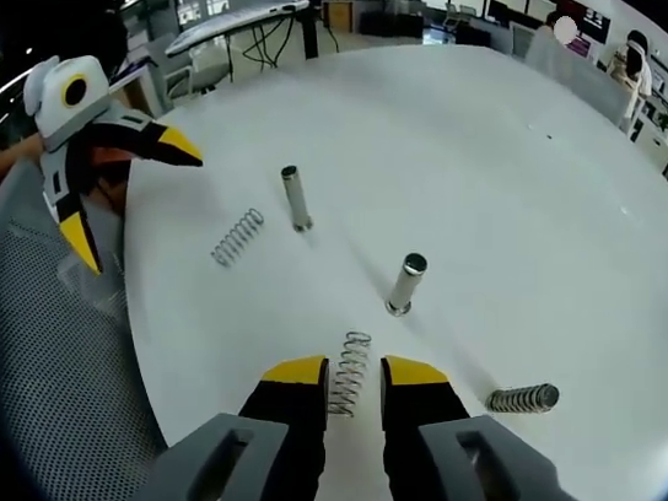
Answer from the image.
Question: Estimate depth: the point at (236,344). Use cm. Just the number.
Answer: 15.8

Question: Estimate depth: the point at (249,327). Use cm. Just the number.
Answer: 16.5

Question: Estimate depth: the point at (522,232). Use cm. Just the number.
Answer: 19.0

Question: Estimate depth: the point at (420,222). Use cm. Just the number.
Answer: 20.3

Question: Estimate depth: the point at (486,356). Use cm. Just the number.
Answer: 14.0

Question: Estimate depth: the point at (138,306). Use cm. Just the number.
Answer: 17.6

